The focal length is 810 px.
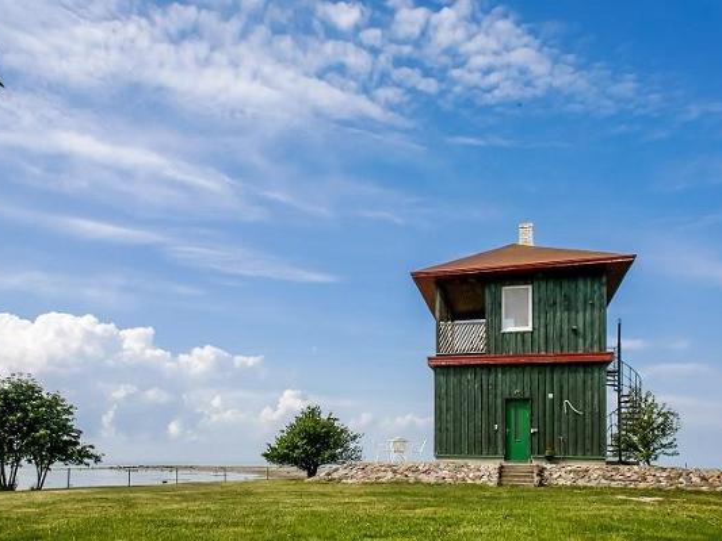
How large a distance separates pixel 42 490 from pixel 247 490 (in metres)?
11.1

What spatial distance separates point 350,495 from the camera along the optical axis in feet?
77.3

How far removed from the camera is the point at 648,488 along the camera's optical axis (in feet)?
86.0

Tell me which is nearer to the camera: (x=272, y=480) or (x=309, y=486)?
(x=309, y=486)

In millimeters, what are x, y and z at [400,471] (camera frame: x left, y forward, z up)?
(-1442, 29786, -7378)

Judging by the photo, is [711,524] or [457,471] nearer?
[711,524]

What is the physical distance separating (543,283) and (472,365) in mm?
4205

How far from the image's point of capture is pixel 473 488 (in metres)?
26.1

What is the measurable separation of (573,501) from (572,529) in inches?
269

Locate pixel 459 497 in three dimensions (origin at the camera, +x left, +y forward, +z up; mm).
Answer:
(-2779, 22807, -6376)

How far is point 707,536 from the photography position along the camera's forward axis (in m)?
15.0

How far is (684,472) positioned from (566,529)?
45.5ft

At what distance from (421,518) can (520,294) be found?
16.2 m

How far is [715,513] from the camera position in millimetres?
18922

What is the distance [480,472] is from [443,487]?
2.07m

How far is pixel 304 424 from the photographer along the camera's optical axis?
36.4 meters

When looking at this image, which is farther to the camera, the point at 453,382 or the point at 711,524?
the point at 453,382

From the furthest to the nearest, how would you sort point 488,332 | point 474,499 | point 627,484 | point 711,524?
point 488,332
point 627,484
point 474,499
point 711,524

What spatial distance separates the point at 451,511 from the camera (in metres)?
18.0

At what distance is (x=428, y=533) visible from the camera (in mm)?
14319

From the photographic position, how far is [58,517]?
1879cm

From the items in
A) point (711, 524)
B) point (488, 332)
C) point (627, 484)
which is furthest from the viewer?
point (488, 332)

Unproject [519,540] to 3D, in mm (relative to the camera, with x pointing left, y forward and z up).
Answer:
(-2647, 13550, -4514)
